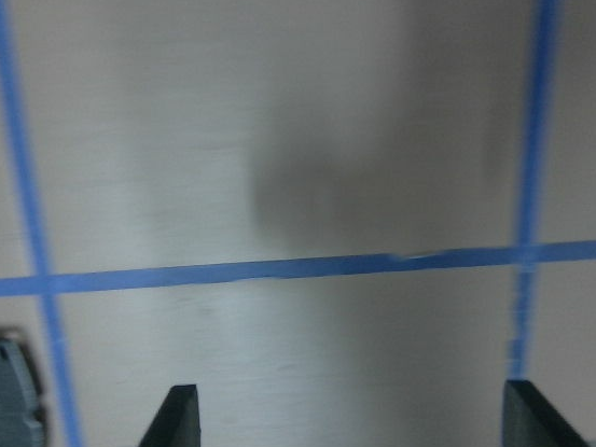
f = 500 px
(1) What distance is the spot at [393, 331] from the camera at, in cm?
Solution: 25.9 cm
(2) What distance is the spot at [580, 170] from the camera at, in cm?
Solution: 23.2 cm
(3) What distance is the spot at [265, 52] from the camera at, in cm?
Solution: 22.3 cm
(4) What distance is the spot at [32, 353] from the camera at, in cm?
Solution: 26.8 cm
